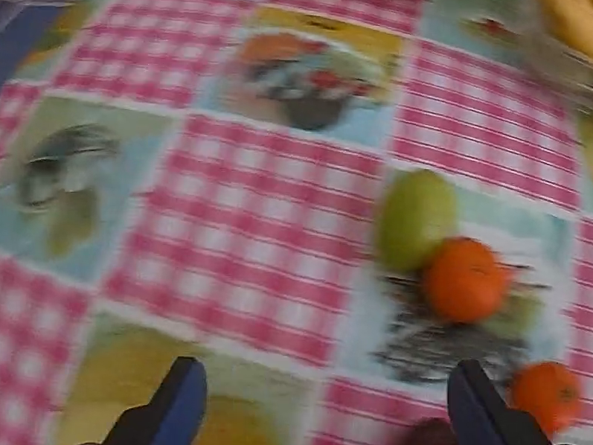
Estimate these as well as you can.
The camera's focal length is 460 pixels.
Query: Quick check: is the green fruit seen at (416, 218) more than 0.078 m wide?
A: Yes B: No
Result: B: No
Query: Centring the green fruit seen at (416, 218) horizontally in the frame: does it need to travel right or left?
A: right B: left
Result: B: left
Query: Toward which side of the image, left or right, must the orange seen at (465, 282) move to be horizontally centred?
A: right B: left
Result: B: left
